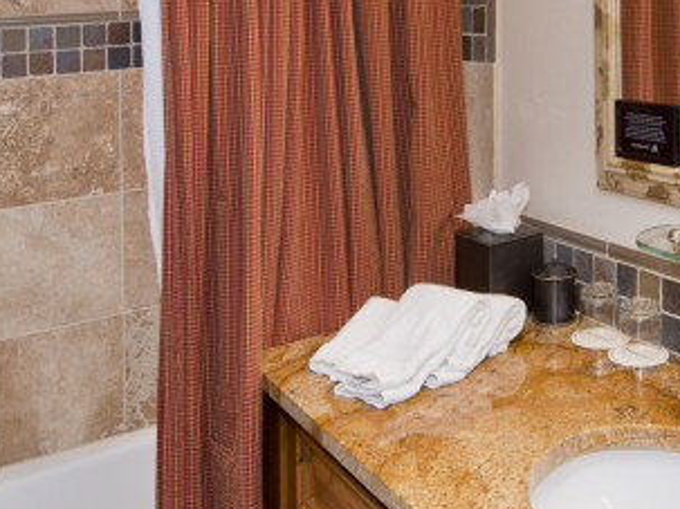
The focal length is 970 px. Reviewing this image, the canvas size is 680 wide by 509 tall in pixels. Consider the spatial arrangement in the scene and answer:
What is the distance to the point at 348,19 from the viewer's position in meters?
1.77

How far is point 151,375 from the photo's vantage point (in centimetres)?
253

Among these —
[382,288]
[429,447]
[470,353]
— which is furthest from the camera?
[382,288]

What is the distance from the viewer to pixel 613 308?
1.69m

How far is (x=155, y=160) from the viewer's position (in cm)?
171

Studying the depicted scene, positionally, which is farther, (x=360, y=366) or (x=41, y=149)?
(x=41, y=149)

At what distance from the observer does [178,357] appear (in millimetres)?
1738

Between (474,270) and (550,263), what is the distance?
6.6 inches

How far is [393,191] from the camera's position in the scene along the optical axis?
6.11 ft

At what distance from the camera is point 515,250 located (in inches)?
69.3

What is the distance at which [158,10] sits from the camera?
1.65 meters

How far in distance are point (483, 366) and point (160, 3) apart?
31.7 inches

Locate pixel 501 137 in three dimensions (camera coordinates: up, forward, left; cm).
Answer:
(24, 198, -34)

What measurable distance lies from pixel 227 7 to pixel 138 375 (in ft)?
3.73

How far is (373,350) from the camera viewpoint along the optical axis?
160 cm

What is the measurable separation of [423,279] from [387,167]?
0.24m

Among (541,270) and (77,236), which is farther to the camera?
(77,236)

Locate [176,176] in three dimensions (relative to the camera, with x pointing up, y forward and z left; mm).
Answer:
(135, 1700, 272)

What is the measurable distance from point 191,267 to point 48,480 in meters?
0.95

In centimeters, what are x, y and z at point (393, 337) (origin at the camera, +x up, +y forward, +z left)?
(-14, 163, -9)

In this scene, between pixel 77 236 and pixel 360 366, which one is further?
pixel 77 236

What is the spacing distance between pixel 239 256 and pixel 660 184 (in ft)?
2.37

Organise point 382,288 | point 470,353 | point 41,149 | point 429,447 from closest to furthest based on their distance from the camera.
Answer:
point 429,447 < point 470,353 < point 382,288 < point 41,149
